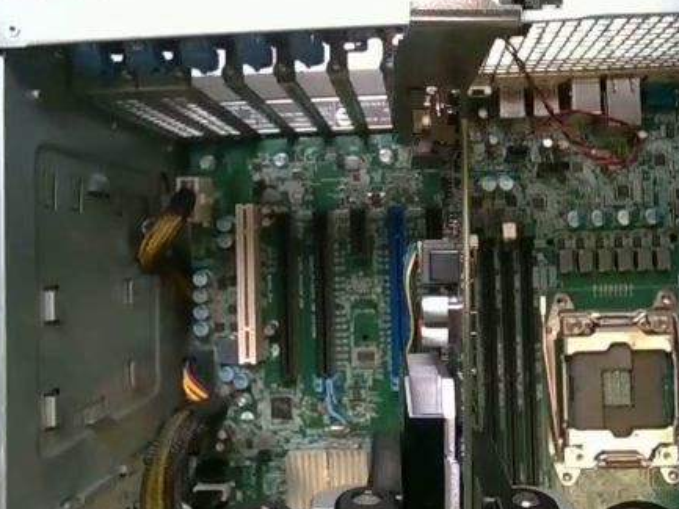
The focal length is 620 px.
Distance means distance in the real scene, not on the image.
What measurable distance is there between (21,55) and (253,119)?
0.11 metres

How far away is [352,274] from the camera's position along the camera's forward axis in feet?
1.12

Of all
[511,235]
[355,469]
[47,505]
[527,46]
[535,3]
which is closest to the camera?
[535,3]

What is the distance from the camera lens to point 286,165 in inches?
13.64

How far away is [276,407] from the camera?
346mm

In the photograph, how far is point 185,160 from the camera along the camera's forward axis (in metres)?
0.35

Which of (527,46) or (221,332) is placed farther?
(221,332)

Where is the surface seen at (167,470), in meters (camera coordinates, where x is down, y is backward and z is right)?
(0.091, -0.271, -0.073)

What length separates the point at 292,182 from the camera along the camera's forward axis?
0.35 meters

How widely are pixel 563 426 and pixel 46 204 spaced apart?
268mm

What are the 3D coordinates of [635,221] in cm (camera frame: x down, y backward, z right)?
(-1.8, -32.2, 16.0)

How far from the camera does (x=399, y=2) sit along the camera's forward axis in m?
0.19

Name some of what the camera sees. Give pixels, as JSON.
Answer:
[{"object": "silver end bracket", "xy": [438, 74]}]

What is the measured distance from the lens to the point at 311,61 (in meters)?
0.23

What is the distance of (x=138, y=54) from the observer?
0.23 meters

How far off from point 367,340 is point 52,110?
19.1cm

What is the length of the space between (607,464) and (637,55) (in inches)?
8.27

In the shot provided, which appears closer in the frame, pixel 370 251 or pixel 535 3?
pixel 535 3
